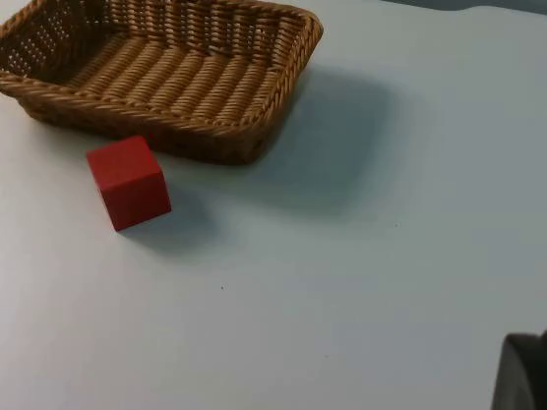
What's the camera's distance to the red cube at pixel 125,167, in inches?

It's roughly 18.6 inches from the lens.

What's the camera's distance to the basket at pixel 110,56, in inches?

It's roughly 25.9 inches from the lens.

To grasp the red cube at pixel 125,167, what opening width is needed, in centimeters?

Best guess: 4.7 centimeters.

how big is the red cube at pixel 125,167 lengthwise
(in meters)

Around 0.067 meters long.

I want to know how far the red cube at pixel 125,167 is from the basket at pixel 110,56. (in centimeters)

Just about 24.1 centimeters.

